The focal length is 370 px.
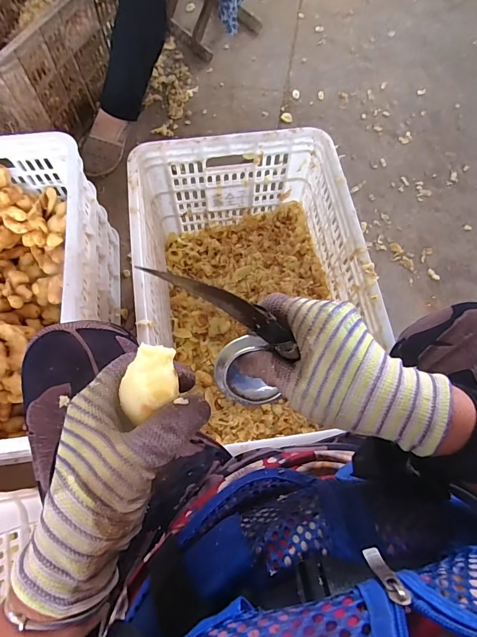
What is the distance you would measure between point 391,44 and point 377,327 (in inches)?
40.40

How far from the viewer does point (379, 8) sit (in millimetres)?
1149

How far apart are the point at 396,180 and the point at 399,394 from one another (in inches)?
34.94

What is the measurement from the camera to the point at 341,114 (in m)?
1.021

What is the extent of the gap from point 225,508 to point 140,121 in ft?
3.345

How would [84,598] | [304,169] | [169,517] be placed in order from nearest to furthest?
1. [84,598]
2. [169,517]
3. [304,169]

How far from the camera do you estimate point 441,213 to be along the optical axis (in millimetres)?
928

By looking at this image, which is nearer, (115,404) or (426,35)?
(115,404)

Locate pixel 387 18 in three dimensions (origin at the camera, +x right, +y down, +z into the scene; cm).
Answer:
(45.5, -91.4, 113.5)

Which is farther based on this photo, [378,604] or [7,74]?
[7,74]

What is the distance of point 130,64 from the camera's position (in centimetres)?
84.9

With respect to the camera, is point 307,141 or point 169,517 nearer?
point 169,517

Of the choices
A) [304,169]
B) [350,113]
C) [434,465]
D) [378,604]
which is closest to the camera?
[378,604]

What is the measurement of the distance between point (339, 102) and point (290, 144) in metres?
0.503

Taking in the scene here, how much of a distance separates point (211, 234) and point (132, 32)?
45.8 cm

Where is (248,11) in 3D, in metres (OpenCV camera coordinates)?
(0.032, -0.948, 1.151)

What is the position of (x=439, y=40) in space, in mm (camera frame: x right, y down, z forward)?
(596, -822, 1103)

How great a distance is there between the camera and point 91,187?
71.5cm

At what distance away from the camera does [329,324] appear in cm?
23.2

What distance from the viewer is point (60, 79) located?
0.879m

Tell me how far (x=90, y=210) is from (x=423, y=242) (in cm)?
76.0

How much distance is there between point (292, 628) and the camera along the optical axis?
16.8 cm

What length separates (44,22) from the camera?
0.774m
